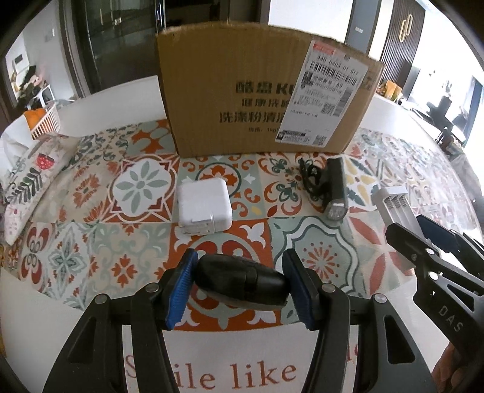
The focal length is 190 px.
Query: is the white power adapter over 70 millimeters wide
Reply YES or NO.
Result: NO.
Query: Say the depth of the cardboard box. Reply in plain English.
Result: The camera's distance to the cardboard box comes out to 139 millimeters.
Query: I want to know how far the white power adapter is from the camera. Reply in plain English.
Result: The depth of the white power adapter is 154 millimeters.
